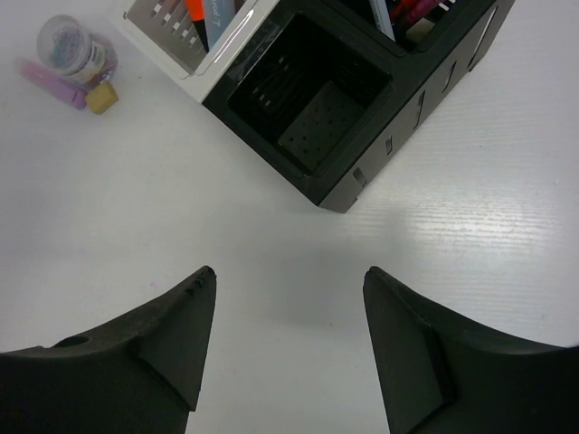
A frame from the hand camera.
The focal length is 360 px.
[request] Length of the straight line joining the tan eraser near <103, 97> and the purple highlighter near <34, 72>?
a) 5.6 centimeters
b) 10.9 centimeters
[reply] b
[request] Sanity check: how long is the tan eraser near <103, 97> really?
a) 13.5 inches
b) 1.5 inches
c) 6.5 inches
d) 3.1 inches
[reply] b
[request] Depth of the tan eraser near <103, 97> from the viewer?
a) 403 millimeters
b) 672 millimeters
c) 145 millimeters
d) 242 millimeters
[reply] a
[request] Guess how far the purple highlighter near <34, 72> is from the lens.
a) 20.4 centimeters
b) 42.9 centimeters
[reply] b
